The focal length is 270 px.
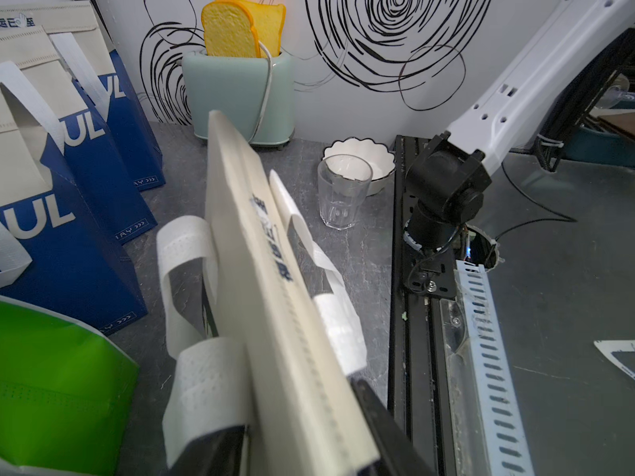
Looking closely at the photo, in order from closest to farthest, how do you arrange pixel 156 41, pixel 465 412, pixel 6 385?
pixel 6 385 → pixel 465 412 → pixel 156 41

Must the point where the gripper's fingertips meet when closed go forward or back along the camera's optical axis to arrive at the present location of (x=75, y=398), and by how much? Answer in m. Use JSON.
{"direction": "forward", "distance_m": 0.104}

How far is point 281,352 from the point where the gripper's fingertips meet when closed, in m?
0.045

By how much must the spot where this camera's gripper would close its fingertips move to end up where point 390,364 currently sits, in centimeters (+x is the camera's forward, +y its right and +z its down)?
(23.4, 9.4, 9.2)

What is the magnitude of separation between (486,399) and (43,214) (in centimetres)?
45.9

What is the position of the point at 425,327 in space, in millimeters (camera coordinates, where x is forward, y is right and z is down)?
(353, 136, 108)

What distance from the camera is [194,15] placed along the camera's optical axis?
0.568 meters

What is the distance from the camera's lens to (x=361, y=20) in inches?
20.55

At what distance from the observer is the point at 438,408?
295mm

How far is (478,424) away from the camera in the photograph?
0.285 m

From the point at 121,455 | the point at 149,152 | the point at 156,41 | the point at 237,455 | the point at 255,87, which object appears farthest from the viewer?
the point at 156,41

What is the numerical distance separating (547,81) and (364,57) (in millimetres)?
364

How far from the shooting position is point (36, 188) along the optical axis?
0.640ft

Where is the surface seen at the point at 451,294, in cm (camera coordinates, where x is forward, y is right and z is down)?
(37.4, 17.8, 7.2)

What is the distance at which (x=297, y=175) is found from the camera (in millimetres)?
544

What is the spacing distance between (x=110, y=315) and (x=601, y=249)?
0.703 meters

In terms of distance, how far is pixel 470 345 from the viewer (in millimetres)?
337

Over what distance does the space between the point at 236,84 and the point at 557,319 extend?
61.9cm

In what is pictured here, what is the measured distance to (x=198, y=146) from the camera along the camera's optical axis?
0.605 meters

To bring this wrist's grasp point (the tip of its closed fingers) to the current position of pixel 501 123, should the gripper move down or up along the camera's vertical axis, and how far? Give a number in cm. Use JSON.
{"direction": "up", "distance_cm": 16.7}

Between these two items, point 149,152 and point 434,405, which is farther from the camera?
point 149,152

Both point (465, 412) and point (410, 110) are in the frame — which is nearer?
point (465, 412)

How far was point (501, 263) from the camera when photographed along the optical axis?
420 millimetres

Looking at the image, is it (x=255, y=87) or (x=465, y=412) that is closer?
(x=465, y=412)

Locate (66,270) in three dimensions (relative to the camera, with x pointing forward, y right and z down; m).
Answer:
(0.234, -0.240, 0.029)

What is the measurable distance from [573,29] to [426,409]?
0.381 meters

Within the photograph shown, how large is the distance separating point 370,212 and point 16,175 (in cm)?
44.1
